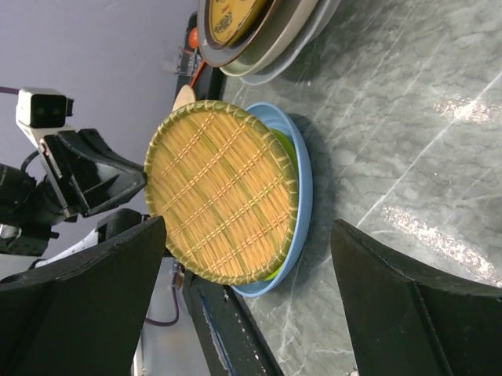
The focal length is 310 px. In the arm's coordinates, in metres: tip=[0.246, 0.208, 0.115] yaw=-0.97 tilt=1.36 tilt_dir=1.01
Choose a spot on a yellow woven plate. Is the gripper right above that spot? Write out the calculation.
Yellow woven plate: pixel (222, 187)
Where the gripper would land: (394, 233)
Error right in the image ≈ -0.142 m
Error up in the image ≈ 0.053 m
Image right, in the arm's axes = (cos(yaw), sin(yaw)) = (cos(-0.97), sin(-0.97)) = (0.565, -0.825)
Image up, in the arm's axes = (-sin(yaw), cos(yaw)) = (0.825, 0.565)
Move = error right × image right + error up × image up = -0.142 × (0.565, -0.825) + 0.053 × (0.825, 0.565) = (-0.037, 0.147) m
New position = tip + move = (0.246, 0.208) + (-0.037, 0.147) = (0.209, 0.355) m
Distance to move = √((-0.037)² + 0.147²) = 0.152 m
Lined up (within 0.02 m)? 0.152 ≥ 0.02, so no
